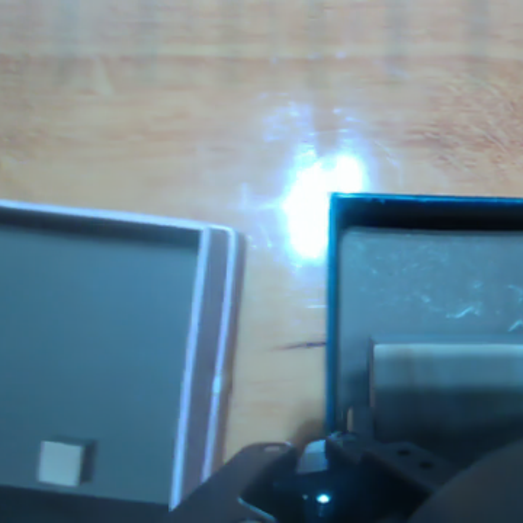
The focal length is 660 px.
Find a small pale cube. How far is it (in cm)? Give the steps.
Location: (63, 471)
Endpoints: (62, 486), (67, 441)
Size in the image = √((67 − 62)² + (486 − 441)²) = 45 px
Actual size ≈ 2.2 cm
Distance = focal length × actual size ÷ size in the image = 660 × 2.2 ÷ 45 = 32.3 cm
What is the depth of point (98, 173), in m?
0.361
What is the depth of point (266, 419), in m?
0.359
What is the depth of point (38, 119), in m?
0.361
